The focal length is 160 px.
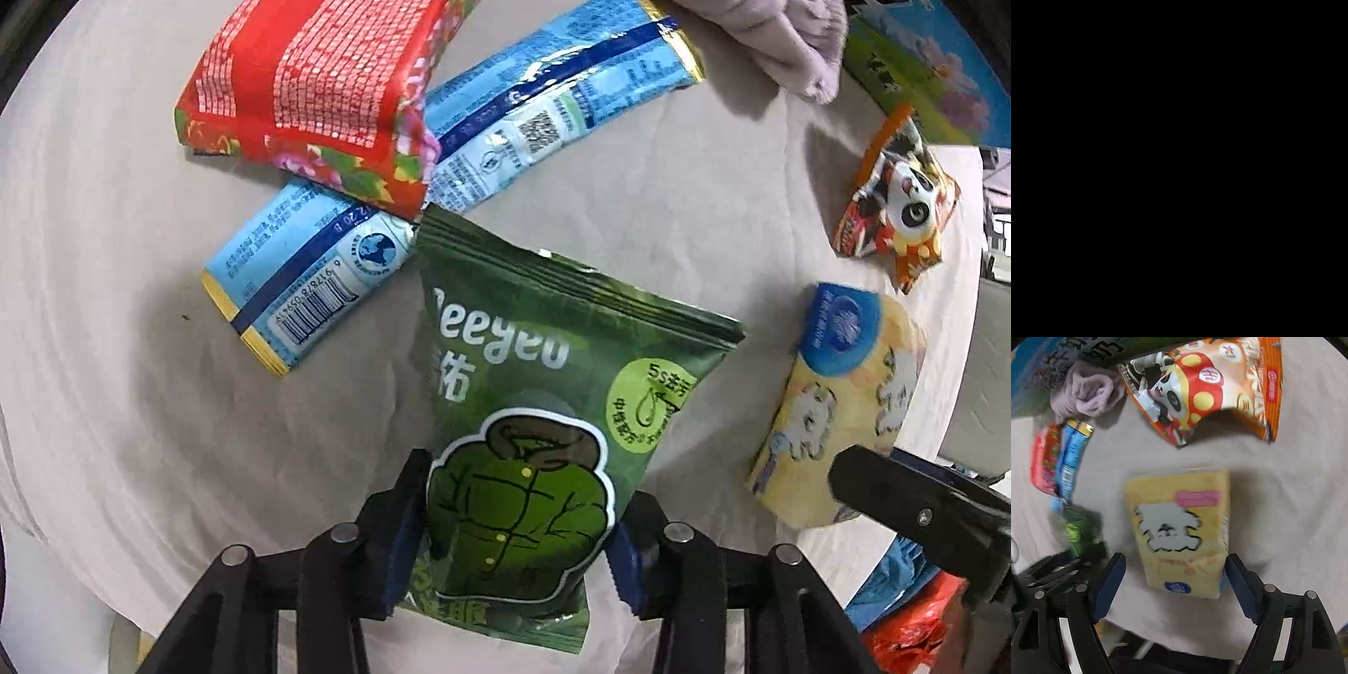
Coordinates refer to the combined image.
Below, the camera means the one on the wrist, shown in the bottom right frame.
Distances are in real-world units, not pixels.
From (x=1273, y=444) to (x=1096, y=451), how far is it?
0.13 m

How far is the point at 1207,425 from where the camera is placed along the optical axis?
0.09 meters

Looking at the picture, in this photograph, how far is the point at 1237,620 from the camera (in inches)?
4.72

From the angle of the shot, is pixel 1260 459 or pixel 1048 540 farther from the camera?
pixel 1048 540

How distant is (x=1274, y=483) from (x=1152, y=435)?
0.272 ft

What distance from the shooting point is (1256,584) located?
72 mm

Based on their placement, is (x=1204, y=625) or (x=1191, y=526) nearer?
(x=1191, y=526)

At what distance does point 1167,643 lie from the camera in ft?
0.58

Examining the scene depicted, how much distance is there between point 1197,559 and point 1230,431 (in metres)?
0.08

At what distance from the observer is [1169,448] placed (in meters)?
0.10

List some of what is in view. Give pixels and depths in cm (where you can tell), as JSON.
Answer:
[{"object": "orange panda snack bag", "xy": [1209, 389]}, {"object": "blue printed box", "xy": [1028, 381]}, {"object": "yellow tissue pack", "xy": [1180, 529], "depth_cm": 10.0}]

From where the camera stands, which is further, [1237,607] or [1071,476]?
[1071,476]

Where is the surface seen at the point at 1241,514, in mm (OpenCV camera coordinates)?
(39, 6, 95)

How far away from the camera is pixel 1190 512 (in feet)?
0.31

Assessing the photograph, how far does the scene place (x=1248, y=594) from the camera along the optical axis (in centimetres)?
6.9

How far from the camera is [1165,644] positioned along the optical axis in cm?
18.1

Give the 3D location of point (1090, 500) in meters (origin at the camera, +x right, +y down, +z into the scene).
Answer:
(-0.084, -0.005, 0.136)

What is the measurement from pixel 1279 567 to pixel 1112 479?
146 millimetres
